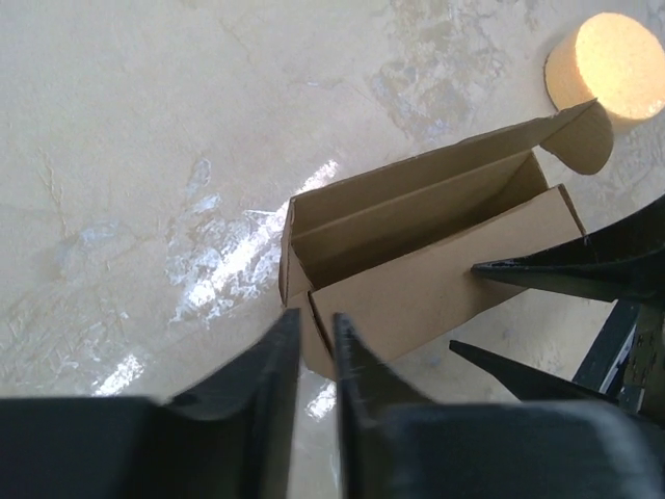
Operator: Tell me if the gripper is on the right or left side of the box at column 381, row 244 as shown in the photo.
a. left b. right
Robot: a.
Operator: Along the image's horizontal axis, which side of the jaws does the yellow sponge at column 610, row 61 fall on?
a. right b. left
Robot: a.
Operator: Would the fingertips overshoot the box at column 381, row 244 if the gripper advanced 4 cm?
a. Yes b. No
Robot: b.
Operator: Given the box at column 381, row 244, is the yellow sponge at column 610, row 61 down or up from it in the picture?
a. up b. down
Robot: a.
